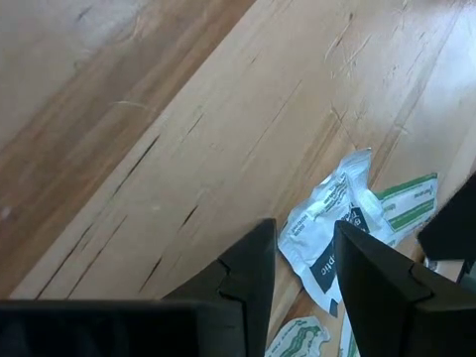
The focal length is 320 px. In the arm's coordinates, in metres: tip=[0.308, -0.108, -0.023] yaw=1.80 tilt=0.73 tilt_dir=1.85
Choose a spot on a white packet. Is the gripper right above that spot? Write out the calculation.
White packet: at (317, 229)
Going straight down, the gripper lands at: (294, 232)
Error right in the picture ≈ 0.011 m
Error up in the picture ≈ -0.002 m
Picture right, in the arm's axes = (cos(yaw), sin(yaw)) = (cos(1.80), sin(1.80)) = (-0.227, 0.974)
Picture up, in the arm's axes = (-sin(yaw), cos(yaw)) = (-0.974, -0.227)
Move = error right × picture right + error up × picture up = 0.011 × (-0.227, 0.974) + (-0.002) × (-0.974, -0.227) = (-0.001, 0.011) m
New position = tip + move = (0.308, -0.108) + (-0.001, 0.011) = (0.307, -0.097) m
Distance to move = √((-0.001)² + 0.011²) = 0.011 m
Lined up (within 0.02 m)? 0.011 < 0.02, so yes
